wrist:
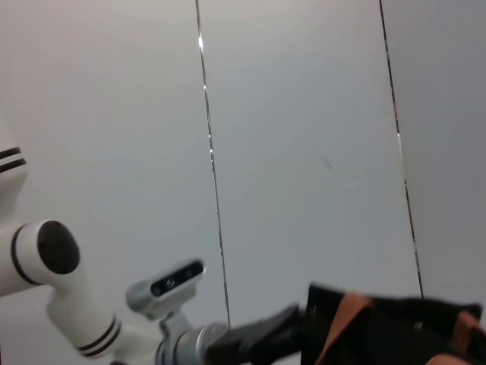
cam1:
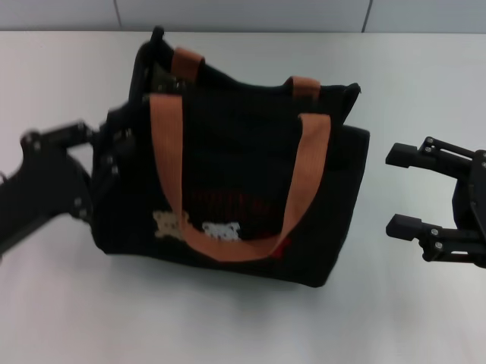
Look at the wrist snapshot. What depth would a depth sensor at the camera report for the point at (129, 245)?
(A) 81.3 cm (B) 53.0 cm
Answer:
(A)
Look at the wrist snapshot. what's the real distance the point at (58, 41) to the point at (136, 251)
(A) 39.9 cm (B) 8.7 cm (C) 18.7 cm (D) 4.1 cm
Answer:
(A)
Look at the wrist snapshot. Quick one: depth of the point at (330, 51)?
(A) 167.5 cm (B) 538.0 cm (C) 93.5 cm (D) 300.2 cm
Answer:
(C)
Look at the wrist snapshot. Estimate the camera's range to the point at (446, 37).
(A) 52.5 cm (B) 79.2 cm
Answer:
(B)
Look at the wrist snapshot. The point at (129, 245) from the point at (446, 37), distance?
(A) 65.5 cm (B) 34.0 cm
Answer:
(A)
